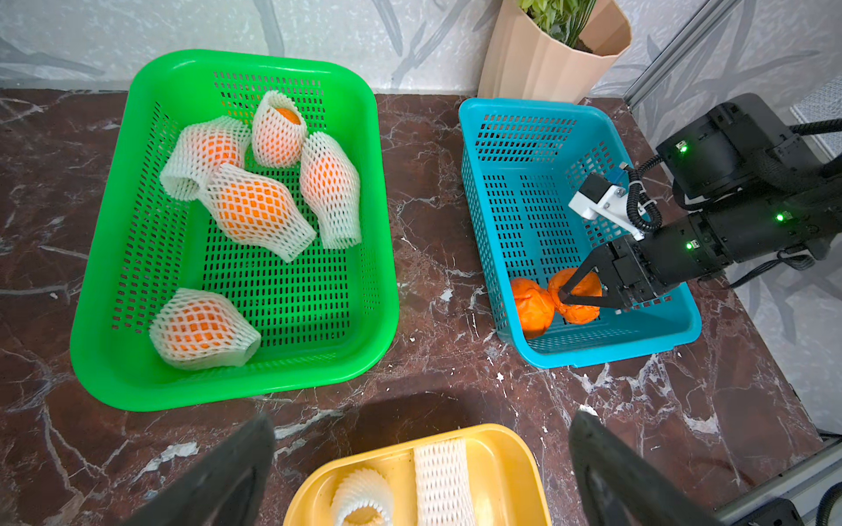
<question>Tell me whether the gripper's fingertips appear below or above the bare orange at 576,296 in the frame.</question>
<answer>below</answer>
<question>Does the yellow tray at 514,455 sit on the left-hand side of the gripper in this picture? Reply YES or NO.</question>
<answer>NO</answer>
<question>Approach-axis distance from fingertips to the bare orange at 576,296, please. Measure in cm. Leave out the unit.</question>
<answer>24.3</answer>
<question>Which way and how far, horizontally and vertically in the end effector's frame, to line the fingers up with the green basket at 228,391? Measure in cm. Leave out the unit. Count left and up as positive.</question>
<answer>[15.6, -11.0]</answer>
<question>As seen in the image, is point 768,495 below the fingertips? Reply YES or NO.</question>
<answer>YES</answer>
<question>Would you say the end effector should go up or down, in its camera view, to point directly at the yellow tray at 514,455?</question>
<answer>down</answer>
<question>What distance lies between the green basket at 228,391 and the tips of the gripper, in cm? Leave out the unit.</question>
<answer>21.9</answer>
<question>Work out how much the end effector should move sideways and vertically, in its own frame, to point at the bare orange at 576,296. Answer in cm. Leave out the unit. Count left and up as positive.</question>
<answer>[-19.3, -11.1]</answer>
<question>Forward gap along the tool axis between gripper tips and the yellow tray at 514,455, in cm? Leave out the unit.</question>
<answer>13.4</answer>
